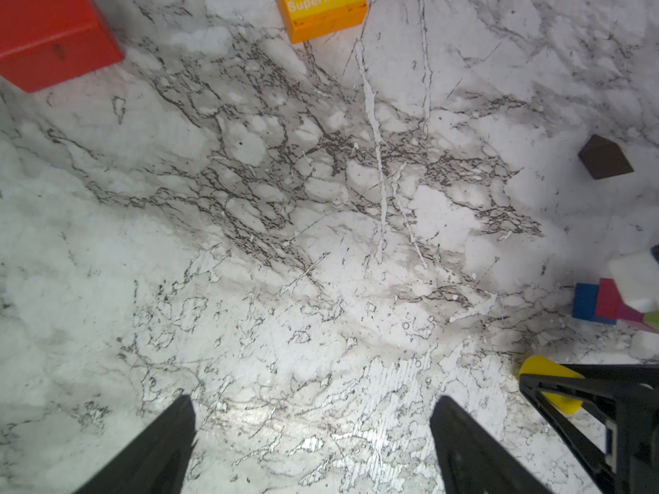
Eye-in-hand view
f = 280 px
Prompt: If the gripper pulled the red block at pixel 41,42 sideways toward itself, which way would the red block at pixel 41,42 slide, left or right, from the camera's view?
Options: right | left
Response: right

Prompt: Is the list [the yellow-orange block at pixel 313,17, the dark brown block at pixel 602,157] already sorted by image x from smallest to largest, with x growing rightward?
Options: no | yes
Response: yes

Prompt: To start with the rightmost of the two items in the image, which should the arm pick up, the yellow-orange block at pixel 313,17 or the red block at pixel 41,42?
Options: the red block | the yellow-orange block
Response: the yellow-orange block

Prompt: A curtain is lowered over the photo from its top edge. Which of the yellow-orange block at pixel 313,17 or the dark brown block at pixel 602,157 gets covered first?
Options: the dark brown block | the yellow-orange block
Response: the yellow-orange block

